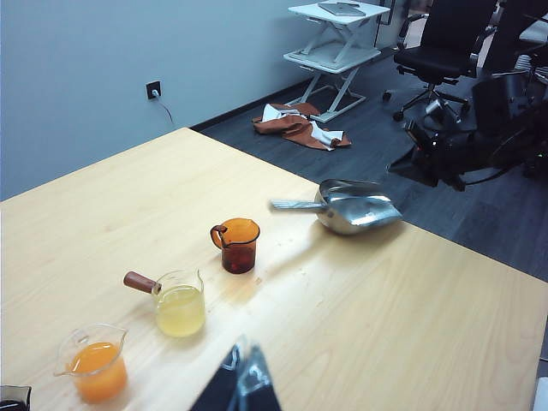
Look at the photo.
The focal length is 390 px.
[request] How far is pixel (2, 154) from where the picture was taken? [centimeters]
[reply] 169.3 cm or so.
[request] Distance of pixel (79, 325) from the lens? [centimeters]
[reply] Depth: 47.7 cm.
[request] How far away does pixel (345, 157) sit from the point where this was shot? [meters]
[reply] It's about 2.518 m away.
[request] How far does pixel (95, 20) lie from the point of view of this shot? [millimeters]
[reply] Approximately 1797 mm.
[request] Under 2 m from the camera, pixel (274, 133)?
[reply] nope
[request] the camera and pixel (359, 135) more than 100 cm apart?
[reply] yep
